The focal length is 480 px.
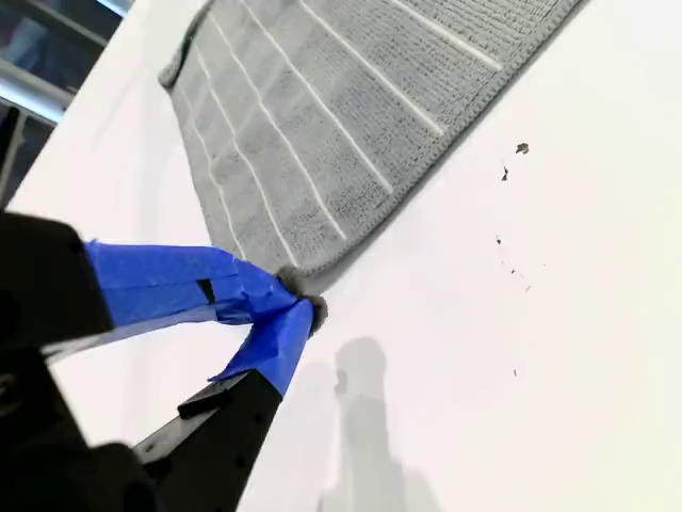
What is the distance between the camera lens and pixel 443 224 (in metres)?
0.145

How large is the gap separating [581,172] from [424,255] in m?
0.048

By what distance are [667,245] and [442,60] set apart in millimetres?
99

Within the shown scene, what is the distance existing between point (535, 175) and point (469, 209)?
0.020m

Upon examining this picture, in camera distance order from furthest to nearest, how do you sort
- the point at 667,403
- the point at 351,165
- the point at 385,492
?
the point at 351,165
the point at 385,492
the point at 667,403

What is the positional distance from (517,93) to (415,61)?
0.049 m

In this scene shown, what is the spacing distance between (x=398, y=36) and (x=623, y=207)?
0.117m

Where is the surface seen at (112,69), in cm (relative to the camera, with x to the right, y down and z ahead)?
(-25.4, -20.3, 53.0)

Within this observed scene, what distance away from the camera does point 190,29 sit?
0.374m

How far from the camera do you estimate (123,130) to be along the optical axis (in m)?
0.421

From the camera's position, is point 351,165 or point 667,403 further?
point 351,165

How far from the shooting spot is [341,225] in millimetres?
174

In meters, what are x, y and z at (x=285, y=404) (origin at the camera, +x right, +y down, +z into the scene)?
(-0.020, 0.051, 0.165)

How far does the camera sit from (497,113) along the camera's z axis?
14.5 centimetres

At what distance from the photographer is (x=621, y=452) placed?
3.79 inches

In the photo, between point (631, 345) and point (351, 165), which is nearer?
point (631, 345)

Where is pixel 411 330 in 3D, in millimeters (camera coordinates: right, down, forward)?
(20, 22, 140)

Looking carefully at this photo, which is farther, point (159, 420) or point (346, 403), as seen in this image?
point (159, 420)

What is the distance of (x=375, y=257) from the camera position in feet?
0.523

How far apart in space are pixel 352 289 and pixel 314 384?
3.4 centimetres

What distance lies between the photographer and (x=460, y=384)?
0.408ft

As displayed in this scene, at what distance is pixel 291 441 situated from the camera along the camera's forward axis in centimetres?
15.8

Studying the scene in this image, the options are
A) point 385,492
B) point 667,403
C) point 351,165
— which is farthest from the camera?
point 351,165
